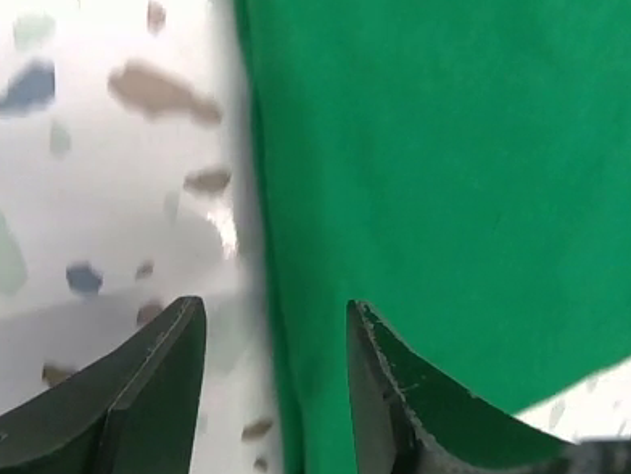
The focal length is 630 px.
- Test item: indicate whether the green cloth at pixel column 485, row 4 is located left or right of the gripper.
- right
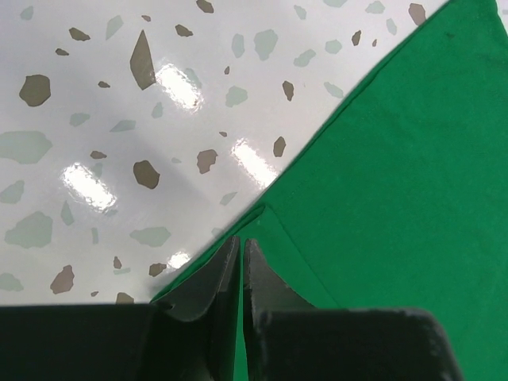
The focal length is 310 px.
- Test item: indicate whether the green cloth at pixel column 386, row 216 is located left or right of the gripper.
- right
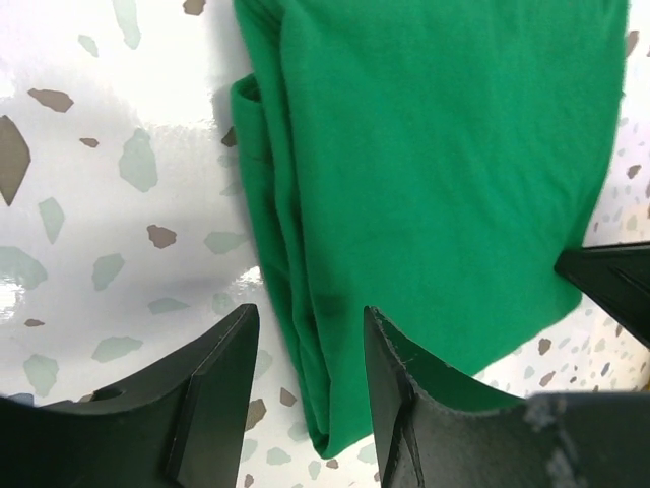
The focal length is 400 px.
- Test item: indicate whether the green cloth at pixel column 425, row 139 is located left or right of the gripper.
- right
